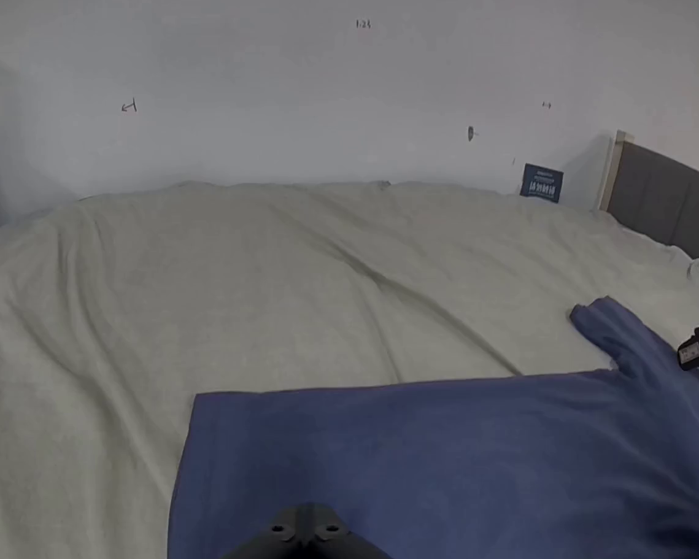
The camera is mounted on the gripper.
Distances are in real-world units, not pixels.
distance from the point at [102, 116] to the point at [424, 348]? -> 105.2cm
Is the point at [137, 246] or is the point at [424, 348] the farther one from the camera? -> the point at [137, 246]
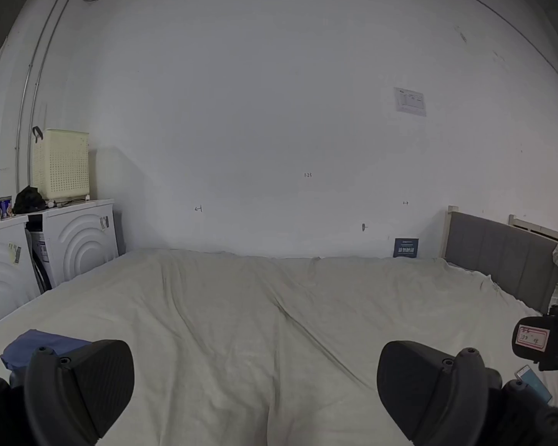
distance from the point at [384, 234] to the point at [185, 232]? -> 121.9cm
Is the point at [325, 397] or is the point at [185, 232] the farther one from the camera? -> the point at [185, 232]
